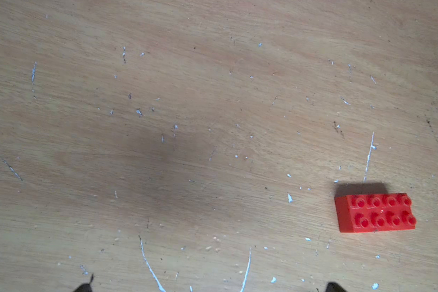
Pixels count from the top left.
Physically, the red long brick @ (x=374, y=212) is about 2.7 inches in length.
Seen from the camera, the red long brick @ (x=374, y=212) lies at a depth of 8.7 inches.
